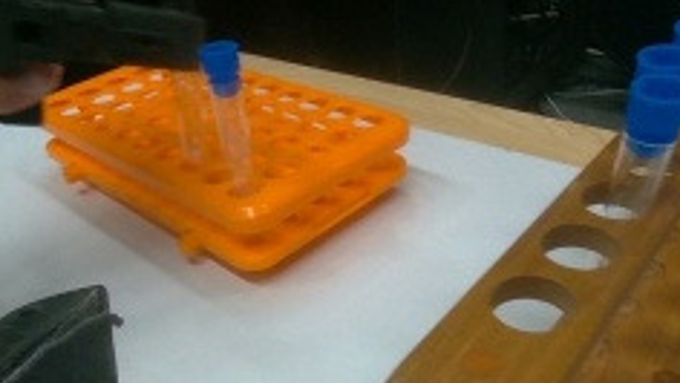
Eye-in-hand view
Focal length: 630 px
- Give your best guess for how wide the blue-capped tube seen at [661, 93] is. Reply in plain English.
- Close to 0.014 metres.
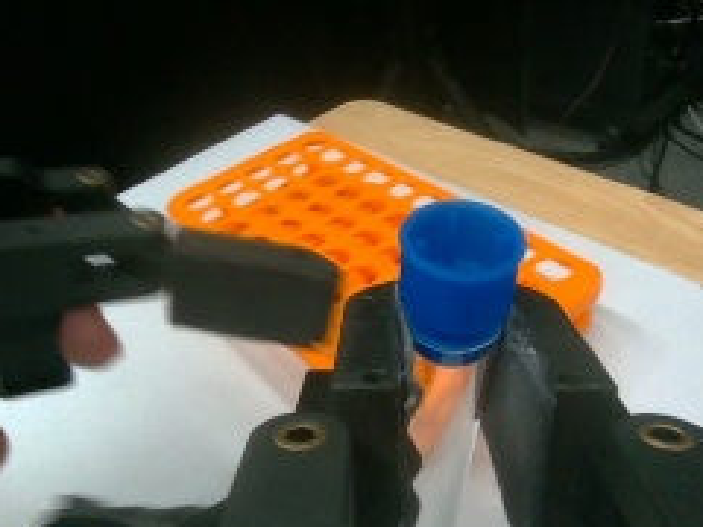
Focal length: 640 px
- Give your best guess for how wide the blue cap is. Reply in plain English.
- Close to 0.012 metres.
